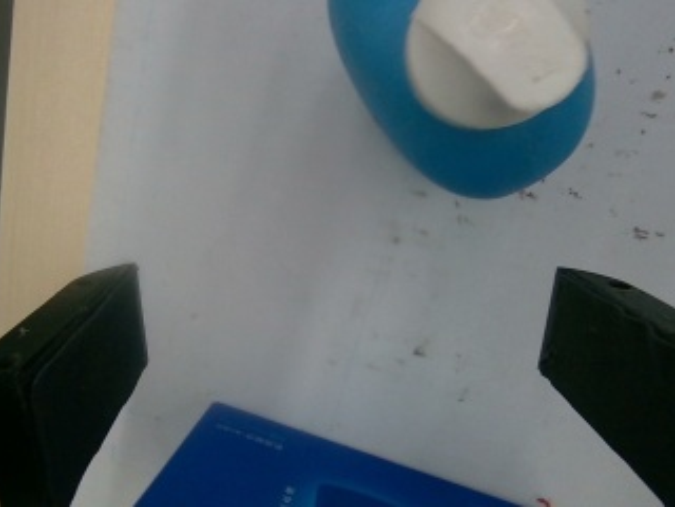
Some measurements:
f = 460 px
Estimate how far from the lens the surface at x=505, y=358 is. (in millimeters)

approximately 300 mm

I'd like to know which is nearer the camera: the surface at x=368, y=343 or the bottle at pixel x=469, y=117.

the bottle at pixel x=469, y=117

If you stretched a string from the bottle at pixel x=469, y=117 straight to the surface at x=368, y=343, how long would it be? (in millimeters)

approximately 234 mm

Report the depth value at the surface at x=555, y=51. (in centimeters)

approximately 7.9 cm

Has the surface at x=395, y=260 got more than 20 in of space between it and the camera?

no

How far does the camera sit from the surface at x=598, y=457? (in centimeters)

approximately 30.7 cm

